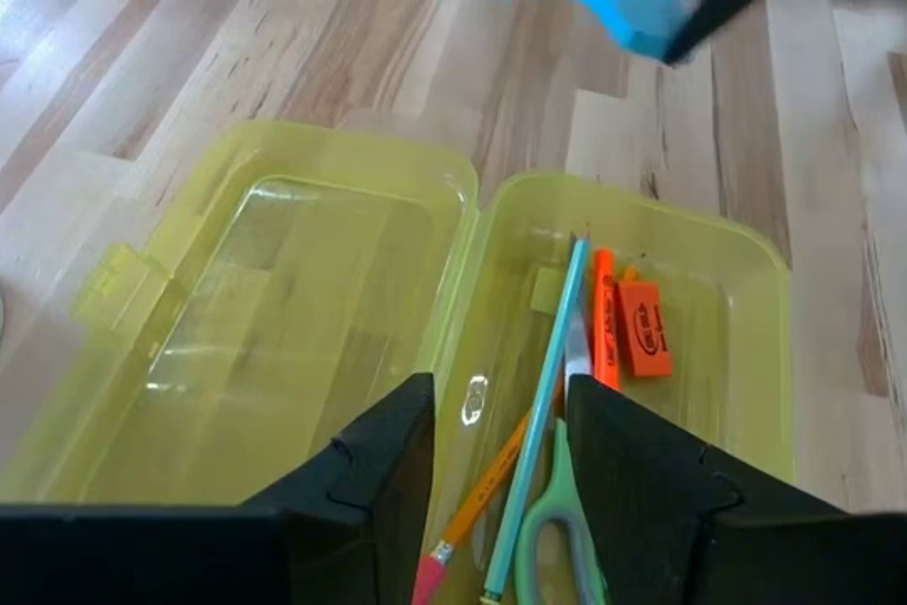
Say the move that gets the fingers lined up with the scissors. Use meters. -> 0.026 right / 0.091 down
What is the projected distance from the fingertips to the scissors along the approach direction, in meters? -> 0.076
